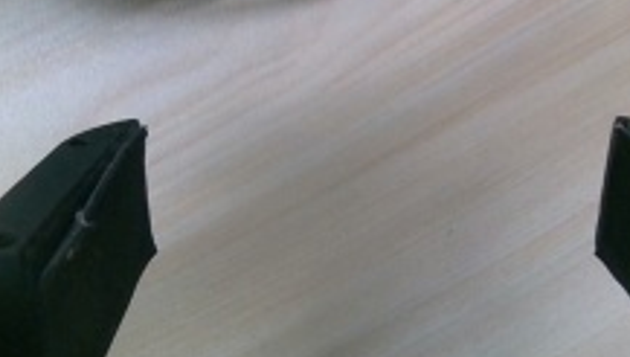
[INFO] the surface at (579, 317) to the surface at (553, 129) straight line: 6.2 centimetres
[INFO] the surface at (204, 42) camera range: 17.8 centimetres
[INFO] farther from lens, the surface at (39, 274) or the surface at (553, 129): the surface at (553, 129)
